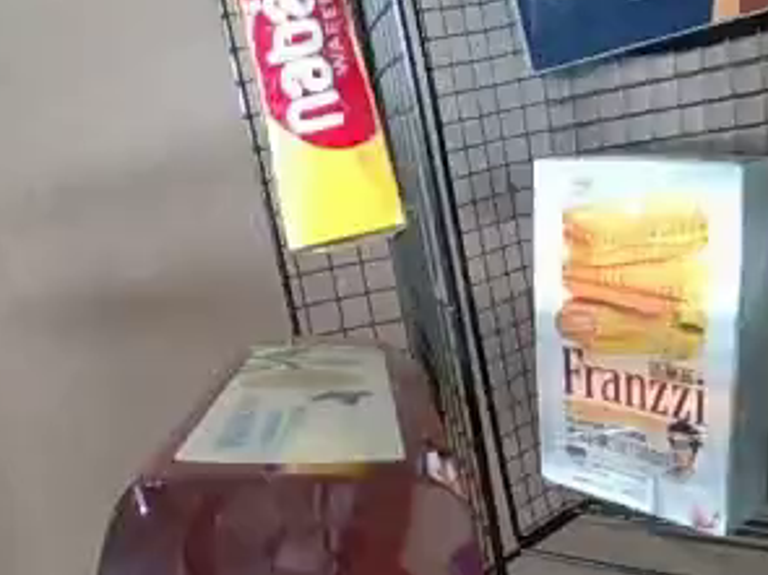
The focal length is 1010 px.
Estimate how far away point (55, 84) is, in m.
0.810
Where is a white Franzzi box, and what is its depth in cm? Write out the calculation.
Position in the image: (654, 339)
Endpoints: (656, 154), (656, 516)
Apparent size = 516 - 154 = 362 px
True size ≈ 15.7 cm
Depth = focal length × true size / apparent size = 1010 × 15.7 / 362 = 43.8 cm
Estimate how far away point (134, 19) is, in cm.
70.8
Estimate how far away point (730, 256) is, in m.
0.391
